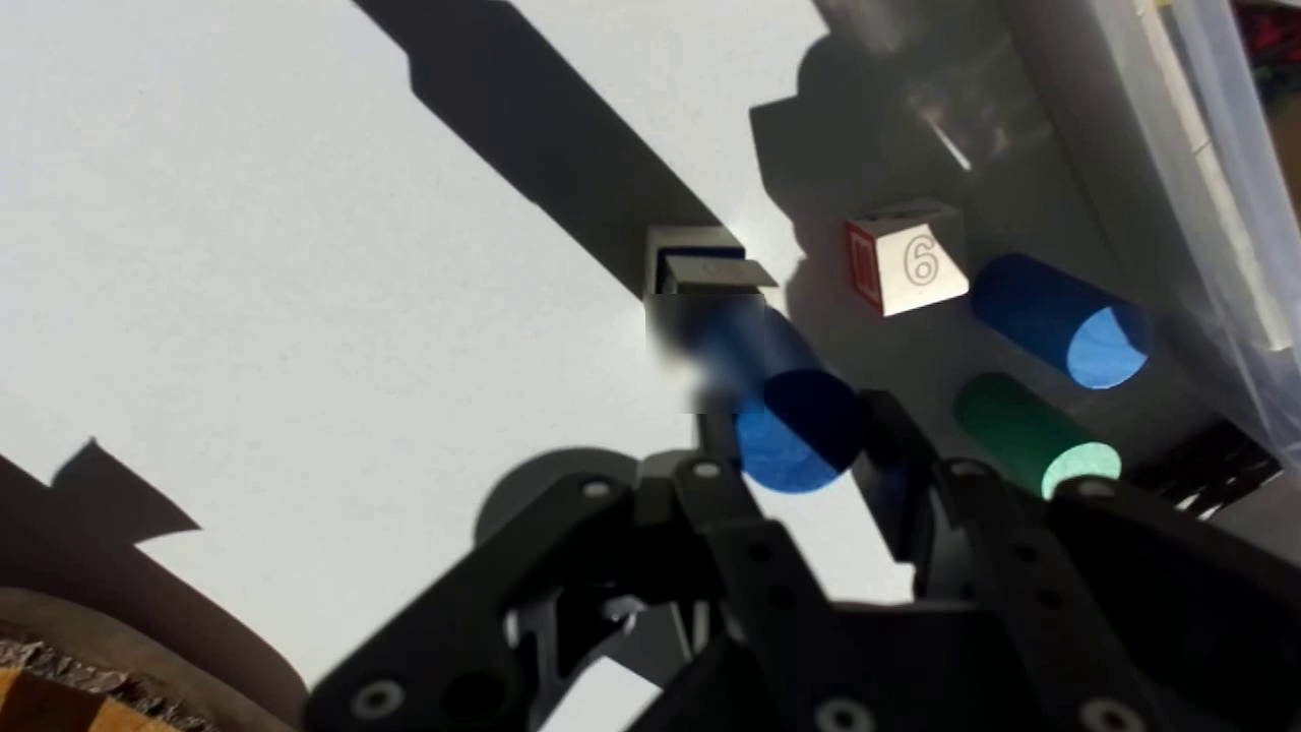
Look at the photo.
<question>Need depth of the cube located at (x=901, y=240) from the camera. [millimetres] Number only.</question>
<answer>244</answer>
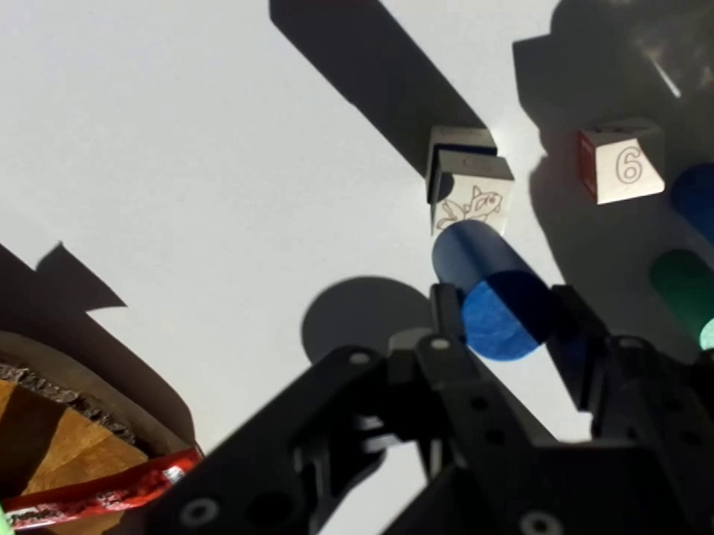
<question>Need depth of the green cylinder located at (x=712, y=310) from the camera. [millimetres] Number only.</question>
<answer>254</answer>
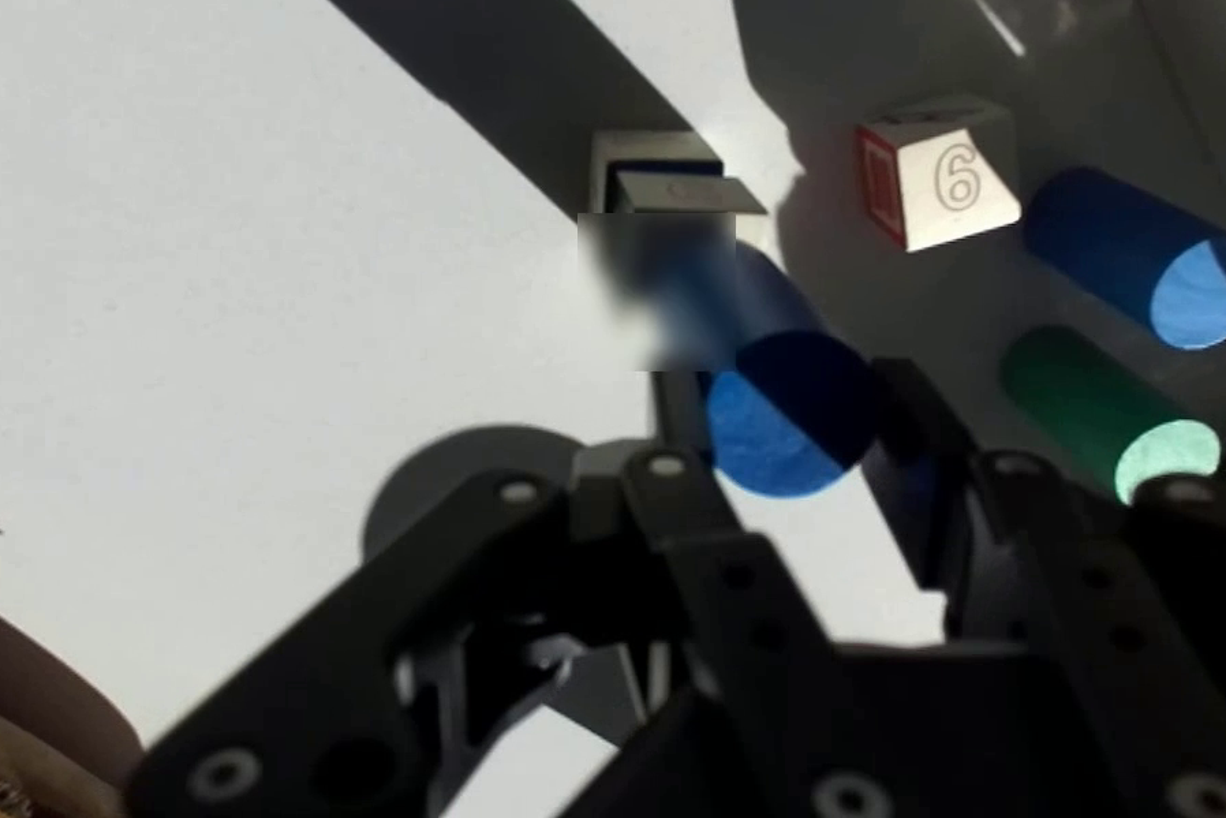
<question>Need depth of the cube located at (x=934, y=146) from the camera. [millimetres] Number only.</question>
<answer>246</answer>
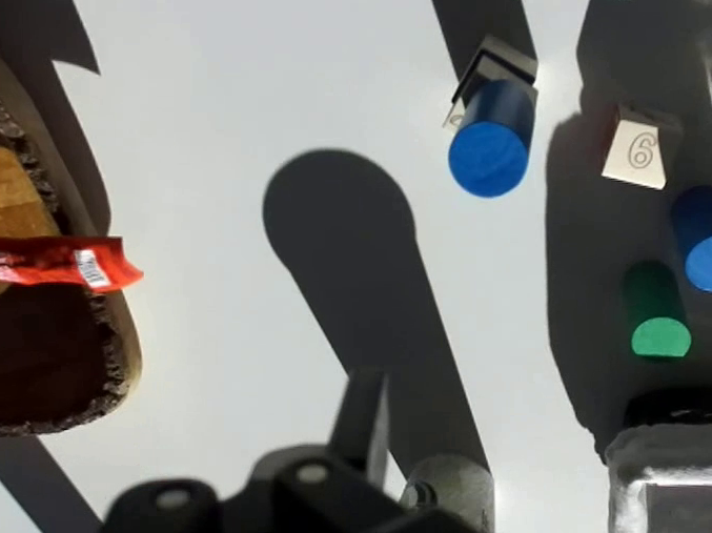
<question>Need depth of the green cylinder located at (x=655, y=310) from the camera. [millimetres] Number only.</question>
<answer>379</answer>
